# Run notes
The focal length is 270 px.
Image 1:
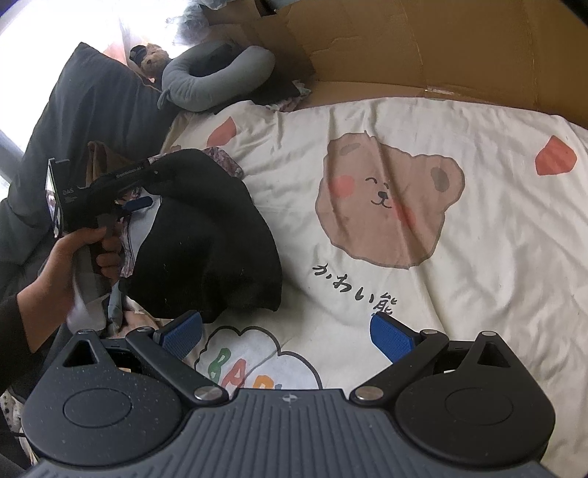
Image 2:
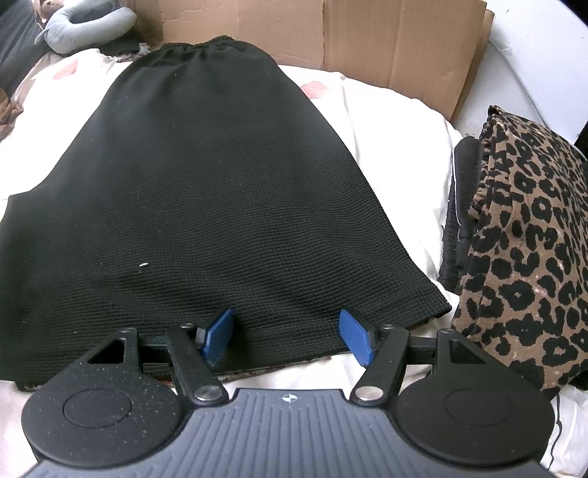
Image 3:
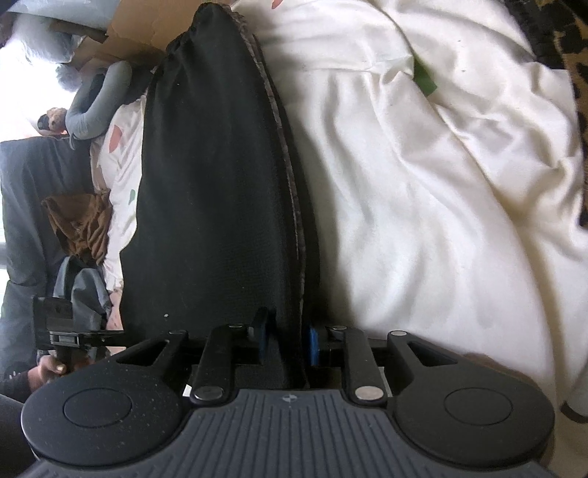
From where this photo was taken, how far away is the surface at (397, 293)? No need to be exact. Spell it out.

One hundred sixteen millimetres

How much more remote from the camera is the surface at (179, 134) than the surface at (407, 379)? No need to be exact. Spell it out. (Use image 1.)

Five hundred thirty-two millimetres

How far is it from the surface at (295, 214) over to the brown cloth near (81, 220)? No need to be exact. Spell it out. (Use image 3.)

Eight hundred forty millimetres

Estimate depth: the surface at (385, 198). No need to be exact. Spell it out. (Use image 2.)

Two hundred twenty-one millimetres

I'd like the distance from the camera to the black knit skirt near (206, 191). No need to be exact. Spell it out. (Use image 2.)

Two hundred six millimetres

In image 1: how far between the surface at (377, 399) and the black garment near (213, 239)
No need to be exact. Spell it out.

Two hundred sixty-eight millimetres

